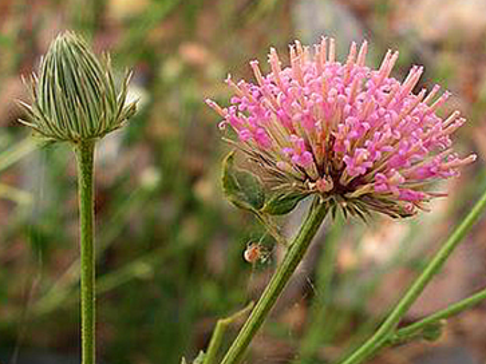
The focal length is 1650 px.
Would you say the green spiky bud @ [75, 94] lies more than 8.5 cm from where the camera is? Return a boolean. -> True
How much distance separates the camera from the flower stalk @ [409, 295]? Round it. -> 23 cm.
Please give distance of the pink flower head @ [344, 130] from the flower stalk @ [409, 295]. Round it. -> 4 cm.
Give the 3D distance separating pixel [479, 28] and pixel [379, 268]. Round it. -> 12 cm.
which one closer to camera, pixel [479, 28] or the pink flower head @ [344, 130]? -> The pink flower head @ [344, 130].
